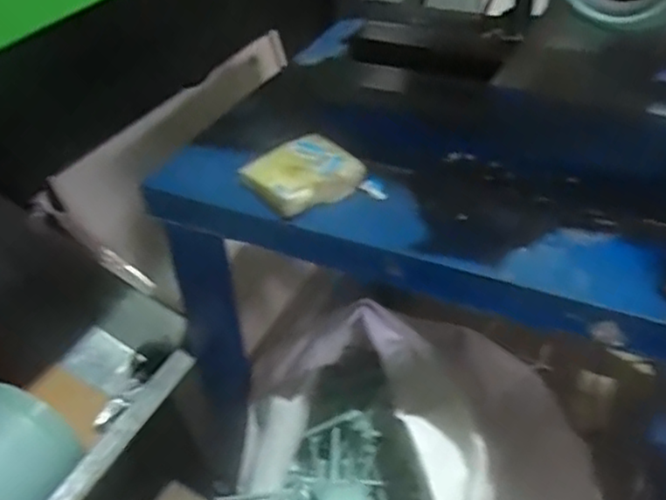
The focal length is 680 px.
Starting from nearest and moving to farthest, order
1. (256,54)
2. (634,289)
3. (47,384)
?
(634,289)
(47,384)
(256,54)

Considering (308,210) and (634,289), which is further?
(308,210)

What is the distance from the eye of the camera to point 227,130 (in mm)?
801

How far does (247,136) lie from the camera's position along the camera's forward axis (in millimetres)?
809

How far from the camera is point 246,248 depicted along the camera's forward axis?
1.19m

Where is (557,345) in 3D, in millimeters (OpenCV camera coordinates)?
(337, 144, 1014)

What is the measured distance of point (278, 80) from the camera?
2.759 ft

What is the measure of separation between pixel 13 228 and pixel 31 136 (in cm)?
18.5

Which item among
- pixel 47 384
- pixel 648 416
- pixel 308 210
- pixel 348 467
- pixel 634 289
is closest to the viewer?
pixel 634 289

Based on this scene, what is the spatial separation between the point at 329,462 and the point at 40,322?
49.1 centimetres

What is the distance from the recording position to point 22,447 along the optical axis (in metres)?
0.79

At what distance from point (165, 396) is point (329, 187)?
0.37 metres

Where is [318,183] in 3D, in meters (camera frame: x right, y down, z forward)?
(-0.014, -0.063, 0.640)

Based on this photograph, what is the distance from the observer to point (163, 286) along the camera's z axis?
95.2 centimetres

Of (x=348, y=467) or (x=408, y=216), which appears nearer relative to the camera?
(x=408, y=216)

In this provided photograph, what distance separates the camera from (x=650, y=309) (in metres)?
0.53

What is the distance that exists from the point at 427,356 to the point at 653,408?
48.6 centimetres

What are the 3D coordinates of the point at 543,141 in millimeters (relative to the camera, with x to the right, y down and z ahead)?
(200, -103, 641)

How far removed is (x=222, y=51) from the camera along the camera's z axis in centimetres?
107.8

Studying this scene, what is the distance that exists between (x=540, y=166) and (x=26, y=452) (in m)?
0.66

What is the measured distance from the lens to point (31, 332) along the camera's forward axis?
997 millimetres

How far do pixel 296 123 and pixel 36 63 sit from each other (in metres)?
0.32

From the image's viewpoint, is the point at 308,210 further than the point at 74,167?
No
